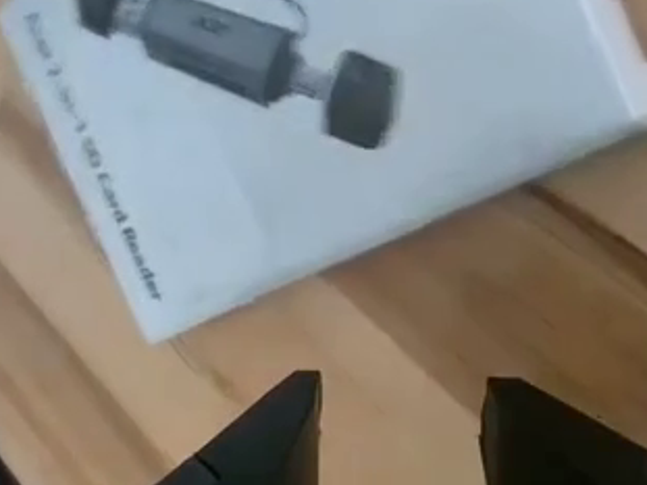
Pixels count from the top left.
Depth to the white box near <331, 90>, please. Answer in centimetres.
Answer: Depth: 11.8 centimetres.
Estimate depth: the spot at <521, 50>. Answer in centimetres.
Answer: Roughly 9.6 centimetres.
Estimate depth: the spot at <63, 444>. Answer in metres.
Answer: Around 0.232 metres.
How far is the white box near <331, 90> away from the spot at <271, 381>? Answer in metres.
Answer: About 0.070 metres, straight-line.
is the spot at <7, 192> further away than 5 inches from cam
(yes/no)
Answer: Yes.
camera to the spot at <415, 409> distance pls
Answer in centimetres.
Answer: Roughly 13.0 centimetres from the viewpoint.
